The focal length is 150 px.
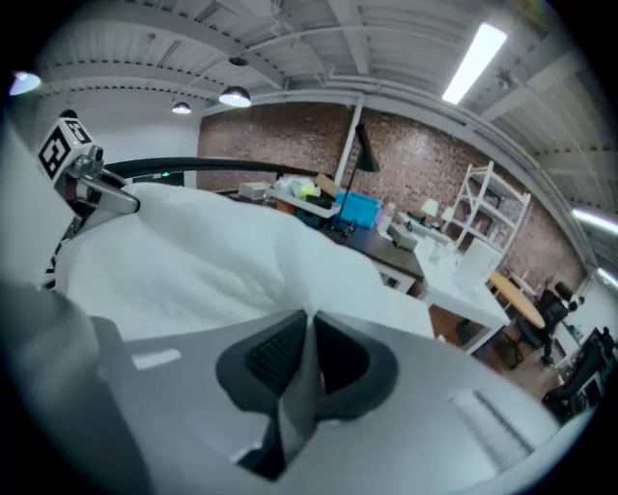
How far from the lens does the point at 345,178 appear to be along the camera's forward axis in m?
2.622

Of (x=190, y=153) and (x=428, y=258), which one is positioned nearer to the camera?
(x=428, y=258)

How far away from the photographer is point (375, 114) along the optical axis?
1980mm

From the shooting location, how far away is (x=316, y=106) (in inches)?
92.61

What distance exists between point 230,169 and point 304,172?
1.104 meters

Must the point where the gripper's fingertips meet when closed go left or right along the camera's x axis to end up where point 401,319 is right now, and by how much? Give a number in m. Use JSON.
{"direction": "right", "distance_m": 0.239}

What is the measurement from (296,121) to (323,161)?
3.736 feet

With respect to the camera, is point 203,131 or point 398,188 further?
point 203,131

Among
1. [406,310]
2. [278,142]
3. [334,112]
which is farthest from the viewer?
[278,142]

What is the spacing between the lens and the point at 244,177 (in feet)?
12.288

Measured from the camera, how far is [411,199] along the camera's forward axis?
221.2 cm

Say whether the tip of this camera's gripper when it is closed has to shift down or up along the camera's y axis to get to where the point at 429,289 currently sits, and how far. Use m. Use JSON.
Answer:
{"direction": "down", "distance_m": 0.140}

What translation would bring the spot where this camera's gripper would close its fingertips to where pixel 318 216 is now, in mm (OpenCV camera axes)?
(43, -171, 580)

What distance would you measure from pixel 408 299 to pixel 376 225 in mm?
693

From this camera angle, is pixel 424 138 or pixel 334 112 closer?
pixel 424 138

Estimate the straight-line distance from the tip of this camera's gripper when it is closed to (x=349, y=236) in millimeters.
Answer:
624

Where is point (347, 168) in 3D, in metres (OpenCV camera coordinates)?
(0.685, -1.357, 2.542)

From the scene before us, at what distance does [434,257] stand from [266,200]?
1076 mm

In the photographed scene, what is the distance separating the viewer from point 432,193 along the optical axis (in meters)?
2.020

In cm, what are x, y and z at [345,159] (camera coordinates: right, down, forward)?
(61.9, -146.9, 238.6)

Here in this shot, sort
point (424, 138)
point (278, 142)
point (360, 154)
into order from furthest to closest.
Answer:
point (278, 142) → point (424, 138) → point (360, 154)

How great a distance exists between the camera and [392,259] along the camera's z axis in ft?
1.991

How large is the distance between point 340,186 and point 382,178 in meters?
0.802

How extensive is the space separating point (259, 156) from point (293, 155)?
1.038 metres

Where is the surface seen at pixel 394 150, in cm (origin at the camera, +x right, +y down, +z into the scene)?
(144.3, -156.0, 207.6)

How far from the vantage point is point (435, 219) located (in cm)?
211.0

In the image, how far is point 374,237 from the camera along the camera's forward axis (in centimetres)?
79.0
